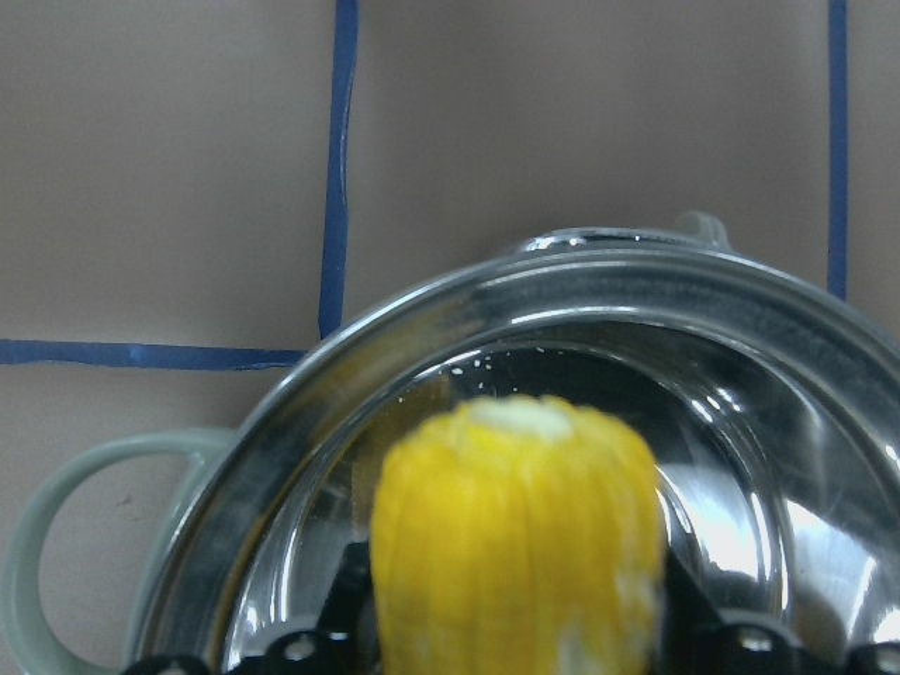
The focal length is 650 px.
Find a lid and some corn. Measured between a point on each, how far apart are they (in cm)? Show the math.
Lid: at (757, 386), depth ≈ 20.3 cm
Corn: at (516, 526), depth ≈ 13.5 cm
Difference in the image plane ≈ 8.5 cm
Depth difference = 20.3 − 13.5 = 6.8 cm
Total distance = √(difference in the image plane² + depth difference²) = √(8.5² + 6.8²) = 10.9 cm
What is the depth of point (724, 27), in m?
0.313
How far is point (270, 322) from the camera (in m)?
0.282
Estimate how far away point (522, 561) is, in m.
0.133
